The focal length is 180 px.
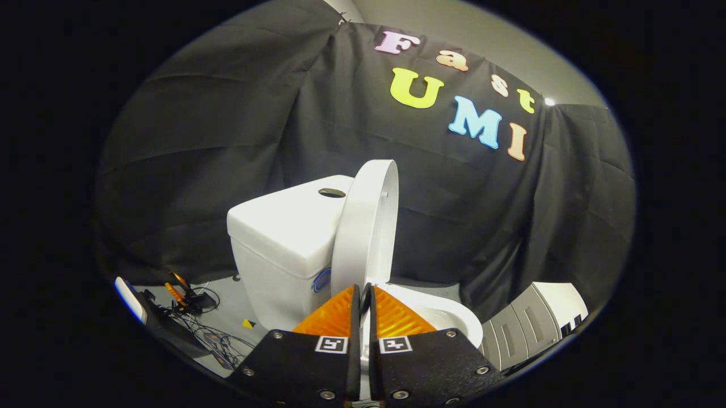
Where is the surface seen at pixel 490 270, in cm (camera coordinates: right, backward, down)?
(100.4, -115.4, 60.3)

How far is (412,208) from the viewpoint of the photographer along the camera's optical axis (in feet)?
3.601

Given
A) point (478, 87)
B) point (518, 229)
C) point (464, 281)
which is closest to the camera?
point (478, 87)

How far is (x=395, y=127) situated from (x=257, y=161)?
828mm

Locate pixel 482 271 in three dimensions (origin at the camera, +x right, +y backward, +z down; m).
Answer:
(0.962, -1.224, 0.626)

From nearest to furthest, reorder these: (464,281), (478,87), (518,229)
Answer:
1. (478,87)
2. (518,229)
3. (464,281)

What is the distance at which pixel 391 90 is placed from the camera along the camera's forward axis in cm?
85.2

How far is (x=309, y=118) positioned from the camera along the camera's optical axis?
0.922 m

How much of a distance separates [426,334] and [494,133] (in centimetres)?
126.0

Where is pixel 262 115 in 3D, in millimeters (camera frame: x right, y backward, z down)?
(-579, -750, -568)

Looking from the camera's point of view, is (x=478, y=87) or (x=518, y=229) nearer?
(x=478, y=87)

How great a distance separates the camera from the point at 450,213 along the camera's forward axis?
1080 millimetres

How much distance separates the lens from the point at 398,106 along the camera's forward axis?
881 mm

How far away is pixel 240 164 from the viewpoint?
794mm

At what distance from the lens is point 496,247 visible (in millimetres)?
1116

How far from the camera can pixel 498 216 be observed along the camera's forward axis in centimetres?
105.3

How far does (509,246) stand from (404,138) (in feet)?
3.921

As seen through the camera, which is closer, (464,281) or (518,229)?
(518,229)

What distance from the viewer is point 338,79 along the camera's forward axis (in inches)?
32.17

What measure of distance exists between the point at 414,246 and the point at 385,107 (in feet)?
3.364

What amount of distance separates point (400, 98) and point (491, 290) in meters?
1.773

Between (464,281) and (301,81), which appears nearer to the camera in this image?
(301,81)

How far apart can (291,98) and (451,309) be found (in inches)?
57.01
